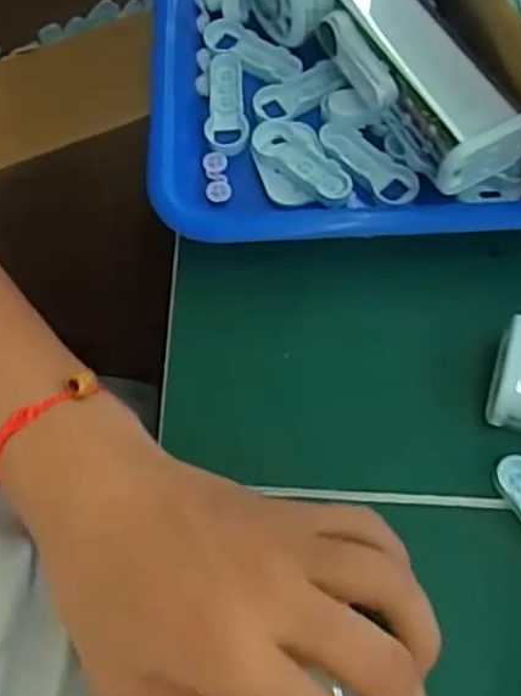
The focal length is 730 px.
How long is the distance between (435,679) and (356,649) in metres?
0.070

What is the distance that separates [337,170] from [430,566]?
0.521 feet

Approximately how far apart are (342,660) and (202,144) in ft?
0.689

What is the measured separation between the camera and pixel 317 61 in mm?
321

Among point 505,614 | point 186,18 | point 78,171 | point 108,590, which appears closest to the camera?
point 108,590

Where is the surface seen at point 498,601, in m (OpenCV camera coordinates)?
(0.085, 0.090, 0.274)

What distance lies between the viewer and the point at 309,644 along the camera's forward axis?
218 mm

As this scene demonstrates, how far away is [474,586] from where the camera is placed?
27.6 centimetres

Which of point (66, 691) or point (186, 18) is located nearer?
point (66, 691)

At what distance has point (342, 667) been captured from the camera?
21.7 cm

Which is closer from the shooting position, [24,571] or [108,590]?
[108,590]

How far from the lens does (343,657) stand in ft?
0.714

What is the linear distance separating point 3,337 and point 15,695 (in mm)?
129

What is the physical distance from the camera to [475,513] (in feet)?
0.913

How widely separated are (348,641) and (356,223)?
0.148m

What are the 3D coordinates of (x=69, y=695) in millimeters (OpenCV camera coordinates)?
(-73, 131, 285)

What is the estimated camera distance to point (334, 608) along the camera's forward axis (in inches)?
8.80

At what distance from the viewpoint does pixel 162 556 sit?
0.226m

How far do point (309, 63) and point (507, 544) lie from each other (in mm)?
216

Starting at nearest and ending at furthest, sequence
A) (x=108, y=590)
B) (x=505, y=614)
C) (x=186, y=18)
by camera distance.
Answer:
1. (x=108, y=590)
2. (x=505, y=614)
3. (x=186, y=18)

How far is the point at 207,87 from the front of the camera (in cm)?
32.4

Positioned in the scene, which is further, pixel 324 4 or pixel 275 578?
pixel 324 4

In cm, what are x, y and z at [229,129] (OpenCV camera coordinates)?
(-1.4, -9.9, 32.3)
